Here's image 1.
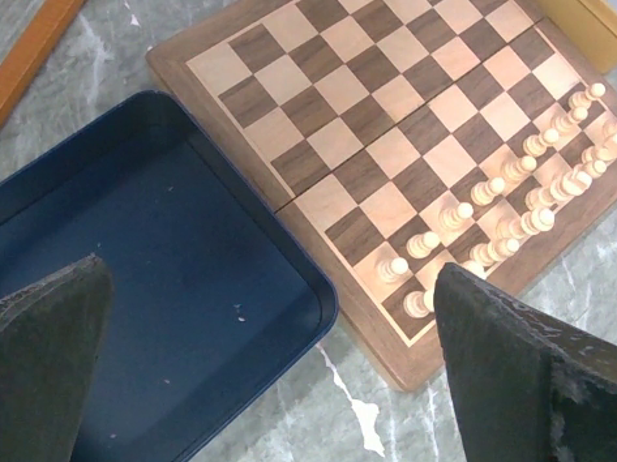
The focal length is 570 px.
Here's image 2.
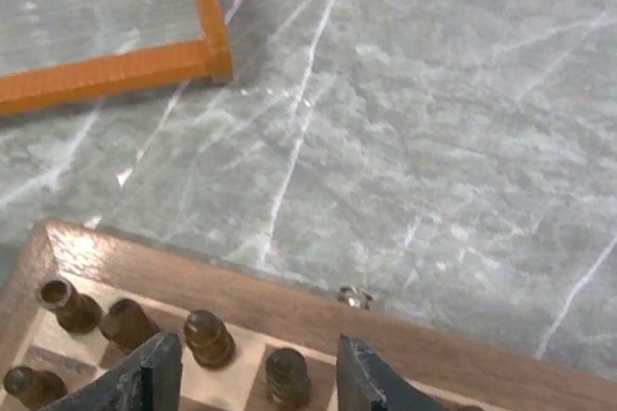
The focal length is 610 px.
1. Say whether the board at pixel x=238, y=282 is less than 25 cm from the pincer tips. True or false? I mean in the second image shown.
true
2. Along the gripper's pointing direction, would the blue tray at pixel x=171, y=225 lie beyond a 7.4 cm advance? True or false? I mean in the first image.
true
